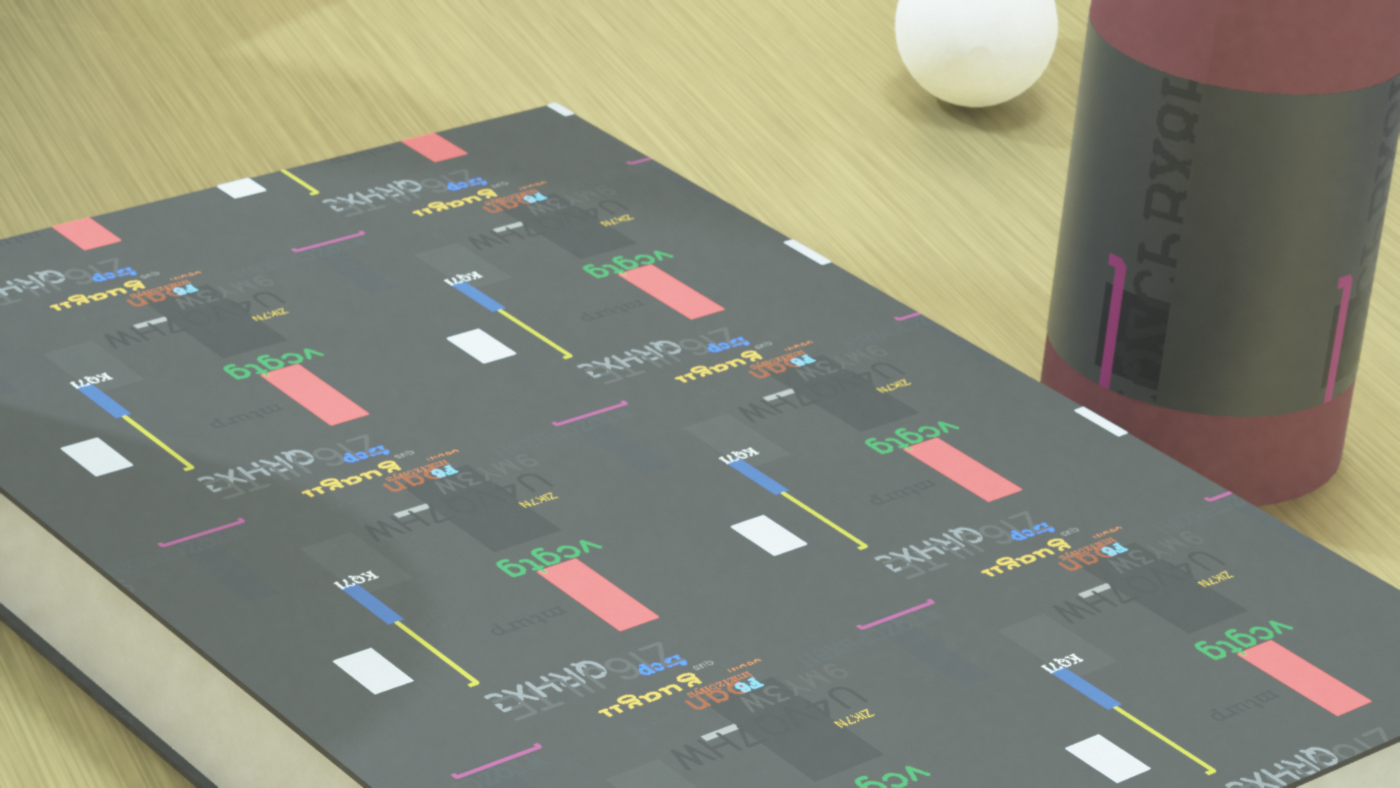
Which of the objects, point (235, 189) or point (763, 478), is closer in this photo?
point (763, 478)

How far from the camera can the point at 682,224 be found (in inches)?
23.12

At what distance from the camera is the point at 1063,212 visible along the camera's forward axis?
567 millimetres

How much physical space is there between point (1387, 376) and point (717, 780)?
0.192 meters

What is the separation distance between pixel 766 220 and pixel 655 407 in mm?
111

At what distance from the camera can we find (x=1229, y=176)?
1.769ft

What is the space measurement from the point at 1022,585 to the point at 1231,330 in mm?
70

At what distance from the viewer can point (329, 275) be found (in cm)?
56.2

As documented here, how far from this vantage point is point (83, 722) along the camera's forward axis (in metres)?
0.490

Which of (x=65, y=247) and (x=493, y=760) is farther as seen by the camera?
(x=65, y=247)

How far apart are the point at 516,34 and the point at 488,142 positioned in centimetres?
9.6

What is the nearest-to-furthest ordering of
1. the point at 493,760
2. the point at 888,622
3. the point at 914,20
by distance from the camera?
the point at 493,760 → the point at 888,622 → the point at 914,20

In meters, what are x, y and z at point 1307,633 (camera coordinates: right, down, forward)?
(0.077, 0.030, 0.493)

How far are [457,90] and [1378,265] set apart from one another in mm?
161

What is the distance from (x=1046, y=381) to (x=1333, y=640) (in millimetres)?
94

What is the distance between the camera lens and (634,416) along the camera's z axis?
0.531m

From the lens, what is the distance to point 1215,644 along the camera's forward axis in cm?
48.9

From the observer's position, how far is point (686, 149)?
66.2 cm

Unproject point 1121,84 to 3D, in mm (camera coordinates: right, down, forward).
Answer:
(59, -43, 544)

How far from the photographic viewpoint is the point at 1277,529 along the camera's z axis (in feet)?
1.696

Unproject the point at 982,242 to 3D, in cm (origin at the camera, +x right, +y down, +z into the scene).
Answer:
(4.6, -2.5, 63.8)

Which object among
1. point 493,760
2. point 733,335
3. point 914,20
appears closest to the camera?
point 493,760

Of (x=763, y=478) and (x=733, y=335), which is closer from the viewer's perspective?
(x=763, y=478)
